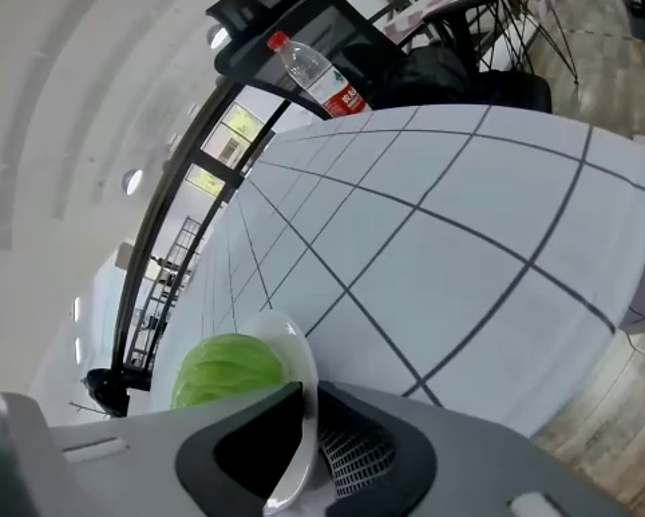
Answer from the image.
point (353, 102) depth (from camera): 30.4 centimeters
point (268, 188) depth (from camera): 36.9 centimeters
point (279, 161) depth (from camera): 40.7 centimeters
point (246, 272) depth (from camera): 26.2 centimeters
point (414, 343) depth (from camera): 8.3 centimeters
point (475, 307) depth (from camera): 7.1 centimeters
